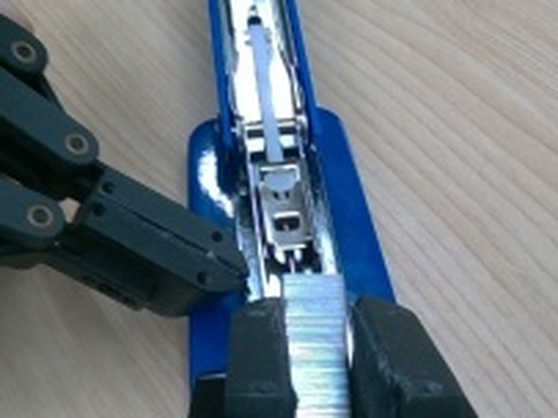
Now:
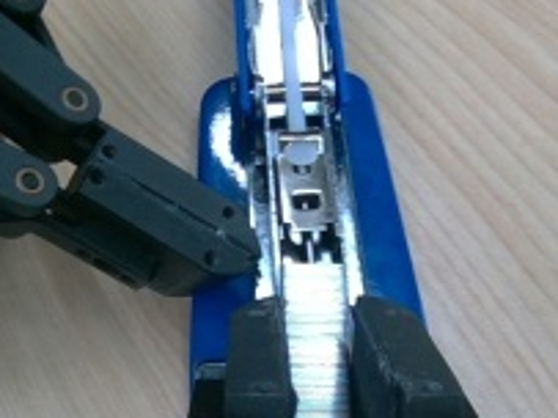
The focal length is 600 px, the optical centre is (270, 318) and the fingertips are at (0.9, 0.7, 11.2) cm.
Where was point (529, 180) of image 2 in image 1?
[492, 195]
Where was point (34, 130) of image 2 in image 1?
[40, 173]
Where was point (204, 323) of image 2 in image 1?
[201, 339]
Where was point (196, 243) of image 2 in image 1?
[190, 265]
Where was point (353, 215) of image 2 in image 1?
[330, 234]
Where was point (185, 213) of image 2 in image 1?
[178, 238]
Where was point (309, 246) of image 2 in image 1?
[291, 263]
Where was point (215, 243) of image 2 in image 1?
[207, 264]
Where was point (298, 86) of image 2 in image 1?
[275, 122]
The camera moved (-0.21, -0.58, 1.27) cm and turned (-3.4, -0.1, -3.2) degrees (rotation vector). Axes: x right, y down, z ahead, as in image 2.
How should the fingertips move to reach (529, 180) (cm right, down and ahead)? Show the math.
Same point in image 1: (492, 195)
Lens distortion: small
Corrected for the turn = (492, 195) rotated by (3.4, 0.1, 3.2) degrees = (504, 170)
Disparity in x = 504 − 529 = -25 px
Pixels from centre = 504 − 270 = 234 px
Depth = (focal length × move right − pixels from centre × move ahead) / disparity = (600 × (-0.21) − 234 × 1.27) / (-25) = (-126 − 297.18) / (-25) = -423.18 / (-25) = 16.9 cm
Right of the camera = (x − centre x) × depth / focal length = (529 − 270) × 16.9 / 600 = 7.3 cm
Down from the camera = (y − centre y) × depth / focal length = (180 − 318) × 16.9 / 600 = -3.9 cm
From the fingertips = (right, down, depth) − fingertips = (7.3, -3.9, 16.9) − (0.9, 0.7, 11.2) = (6.4, -4.6, 5.7) cm
Between the fingers? no
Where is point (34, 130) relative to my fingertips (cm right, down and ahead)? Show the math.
Same point in image 1: (40, 173)
Lens distortion: small
Corrected for the turn = (40, 173) rotated by (3.4, 0.1, 3.2) degrees = (47, 122)
Disparity in x = 47 − 34 = 13 px
Pixels from centre = 47 − 270 = -223 px
Depth = (focal length × move right − pixels from centre × move ahead) / disparity = (600 × (-0.21) − (-223) × 1.27) / 13 = (-126 − (-283.21)) / 13 = 157.21 / 13 = 12.1 cm
Right of the camera = (x − centre x) × depth / focal length = (34 − 270) × 12.1 / 600 = -4.8 cm
Down from the camera = (y − centre y) × depth / focal length = (130 − 318) × 12.1 / 600 = -3.8 cm
From the fingertips = (right, down, depth) − fingertips = (-4.8, -3.8, 12.1) − (0.9, 0.7, 11.2) = (-5.7, -4.5, 0.9) cm
Between the fingers? no
